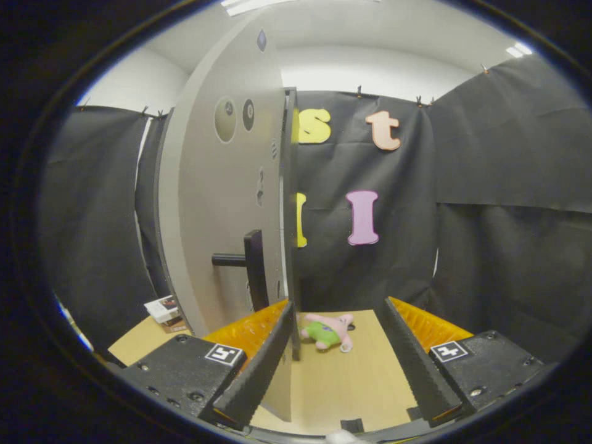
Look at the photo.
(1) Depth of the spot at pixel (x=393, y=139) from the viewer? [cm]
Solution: About 90.9 cm
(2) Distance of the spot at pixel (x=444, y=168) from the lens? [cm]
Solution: About 78.3 cm
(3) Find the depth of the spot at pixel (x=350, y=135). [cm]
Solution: About 96.3 cm
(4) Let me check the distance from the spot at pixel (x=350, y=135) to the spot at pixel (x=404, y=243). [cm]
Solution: About 74.7 cm
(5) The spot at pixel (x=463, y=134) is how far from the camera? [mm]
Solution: About 587 mm
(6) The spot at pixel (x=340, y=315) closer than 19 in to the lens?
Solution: No
